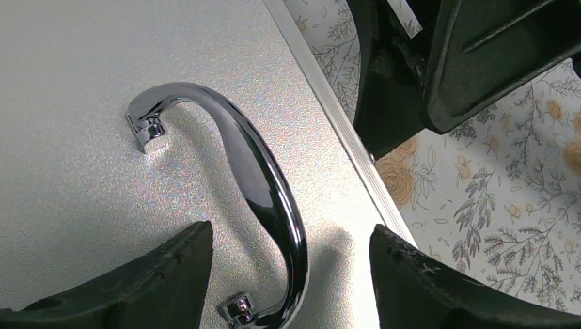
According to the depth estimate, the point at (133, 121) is 16cm from the camera.
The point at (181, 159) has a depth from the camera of 17cm.
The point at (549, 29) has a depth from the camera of 17cm.
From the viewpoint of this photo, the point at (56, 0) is 17cm away.
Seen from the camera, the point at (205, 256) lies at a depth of 14cm.
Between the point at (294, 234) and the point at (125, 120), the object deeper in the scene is the point at (125, 120).
